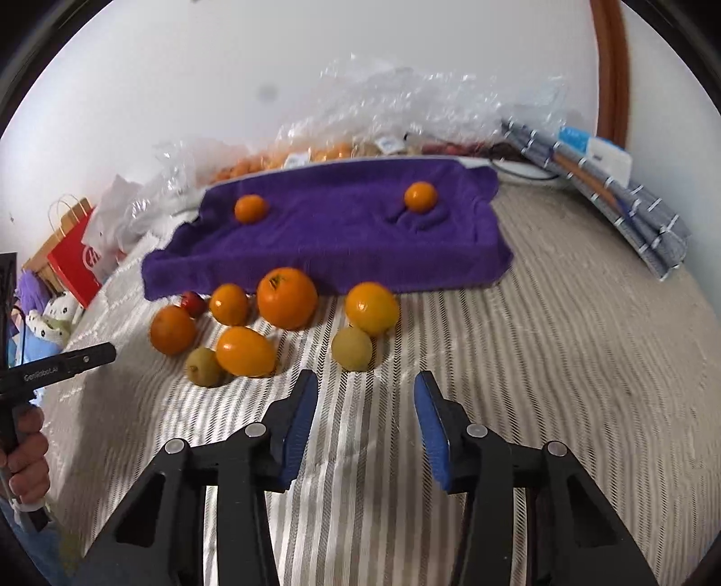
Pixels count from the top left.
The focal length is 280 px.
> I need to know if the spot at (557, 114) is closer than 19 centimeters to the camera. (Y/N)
N
